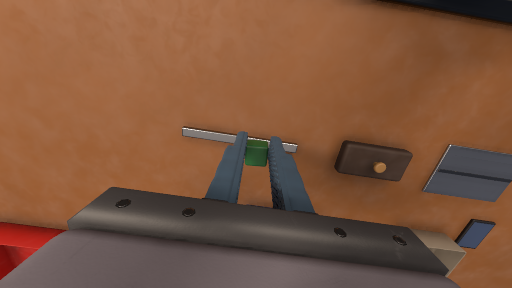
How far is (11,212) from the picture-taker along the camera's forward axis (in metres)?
0.474

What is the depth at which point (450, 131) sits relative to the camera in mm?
375

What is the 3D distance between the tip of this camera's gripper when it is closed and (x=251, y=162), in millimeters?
23

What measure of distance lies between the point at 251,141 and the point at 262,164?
1.17 inches

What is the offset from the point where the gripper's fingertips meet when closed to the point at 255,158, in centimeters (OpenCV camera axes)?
(-0.3, 1.7, 0.0)

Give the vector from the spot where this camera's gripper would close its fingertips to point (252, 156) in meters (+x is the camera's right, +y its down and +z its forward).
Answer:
(-0.006, 0.014, -0.001)

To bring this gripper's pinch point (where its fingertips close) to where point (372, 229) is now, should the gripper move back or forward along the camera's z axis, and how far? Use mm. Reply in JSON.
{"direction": "back", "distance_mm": 133}

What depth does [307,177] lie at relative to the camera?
1.381 ft

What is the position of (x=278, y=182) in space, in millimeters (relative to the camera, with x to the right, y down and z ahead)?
(15, 26, 123)

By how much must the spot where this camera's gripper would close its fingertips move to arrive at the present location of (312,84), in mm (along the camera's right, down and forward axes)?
(104, -112, 138)

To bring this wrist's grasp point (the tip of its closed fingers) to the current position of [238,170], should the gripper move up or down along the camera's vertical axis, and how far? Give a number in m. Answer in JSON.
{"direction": "down", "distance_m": 0.018}

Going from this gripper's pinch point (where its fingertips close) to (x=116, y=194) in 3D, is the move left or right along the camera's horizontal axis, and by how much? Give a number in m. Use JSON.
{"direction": "left", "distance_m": 0.057}

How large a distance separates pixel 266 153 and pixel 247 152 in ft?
0.070

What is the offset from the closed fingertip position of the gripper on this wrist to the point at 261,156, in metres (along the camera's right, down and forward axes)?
(0.004, 0.014, -0.001)

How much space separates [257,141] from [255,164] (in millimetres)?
27

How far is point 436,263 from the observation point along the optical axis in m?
0.065

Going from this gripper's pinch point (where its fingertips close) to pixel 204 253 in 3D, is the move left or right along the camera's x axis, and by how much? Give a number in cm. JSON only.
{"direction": "left", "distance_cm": 1.8}

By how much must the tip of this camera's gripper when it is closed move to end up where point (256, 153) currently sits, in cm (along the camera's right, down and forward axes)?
(-0.2, 1.1, -0.2)

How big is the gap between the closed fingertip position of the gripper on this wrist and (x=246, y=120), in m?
0.174

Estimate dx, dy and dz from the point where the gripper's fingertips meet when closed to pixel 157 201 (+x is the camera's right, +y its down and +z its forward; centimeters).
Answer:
(-4.1, 2.3, -13.7)
